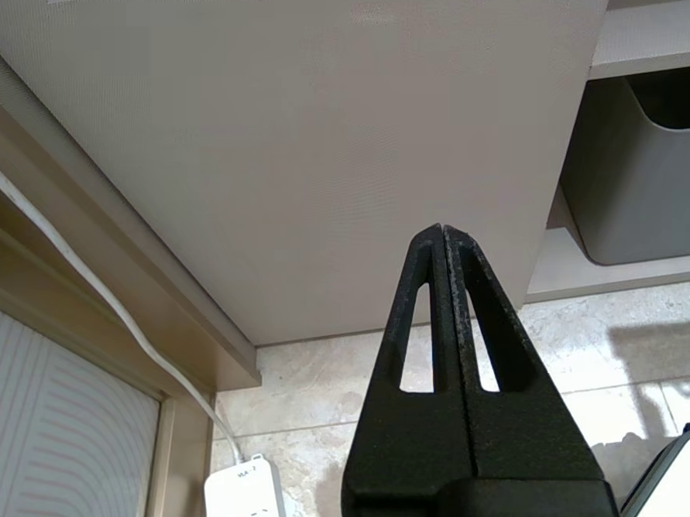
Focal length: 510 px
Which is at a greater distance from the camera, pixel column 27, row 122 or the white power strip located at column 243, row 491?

Probably the white power strip located at column 243, row 491.

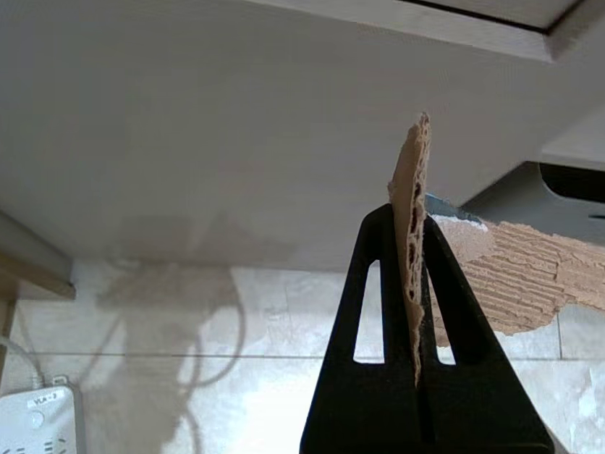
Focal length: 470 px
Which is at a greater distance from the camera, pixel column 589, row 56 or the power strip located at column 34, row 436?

Probably the power strip located at column 34, row 436.

